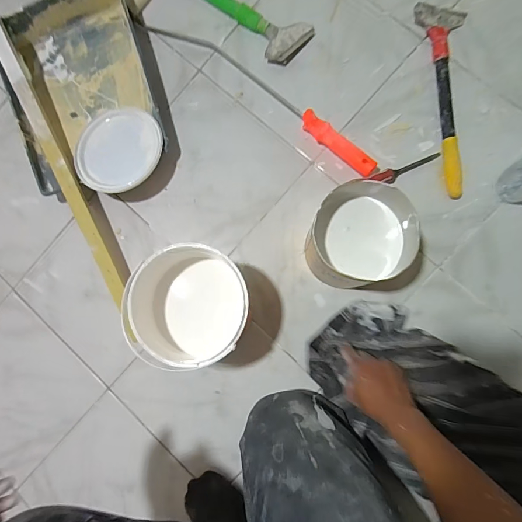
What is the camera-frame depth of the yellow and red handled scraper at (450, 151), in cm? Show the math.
Opposite edges: (456, 10), (451, 199)
Real size parallel to the image plane: about 33.4 cm
Apparent size = sqrt((456 - 451)^2 + (199 - 10)^2) = 189 px
Focal length: about 360 px
Depth = focal length * real size / apparent size = 360 * 33.4 / 189 = 63.6 cm
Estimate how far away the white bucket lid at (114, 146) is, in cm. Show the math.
Opposite edges: (75, 150), (162, 150)
Real size parallel to the image plane: about 16.9 cm
Apparent size = 162 - 75 = 87 px
Depth = focal length * real size / apparent size = 360 * 16.9 / 87 = 69.9 cm
